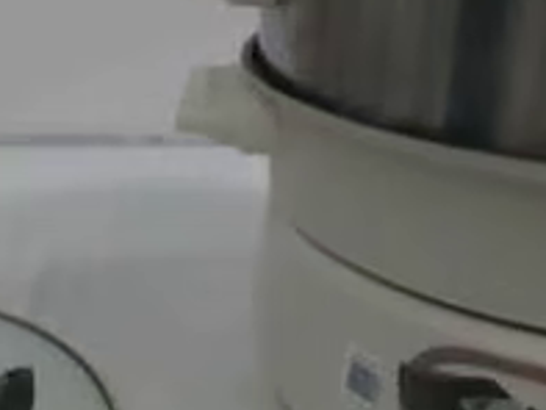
Is it pixel <461, 148> or pixel <239, 103> that's closer to the camera? Answer: pixel <461, 148>
What is the distance between the camera and pixel <54, 231>? No need to be exact. Answer: roughly 0.57 meters
Report the depth value at pixel <67, 217>. No need to be exact. Answer: roughly 0.60 meters
what is distance of pixel <175, 270> to the camera
No need to be exact. Answer: roughly 0.53 meters
